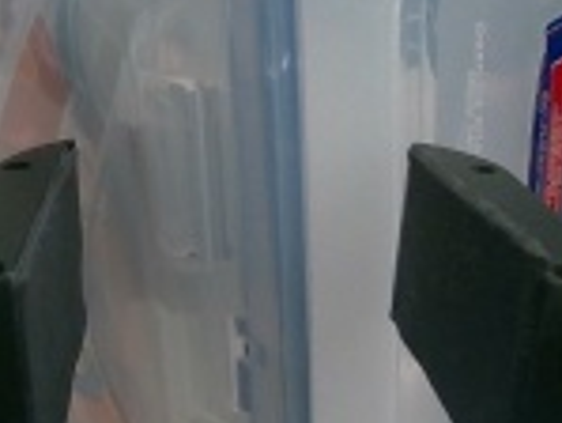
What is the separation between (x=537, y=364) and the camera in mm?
86

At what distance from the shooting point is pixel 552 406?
88mm

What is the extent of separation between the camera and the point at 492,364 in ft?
0.304

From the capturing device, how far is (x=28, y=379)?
82 mm
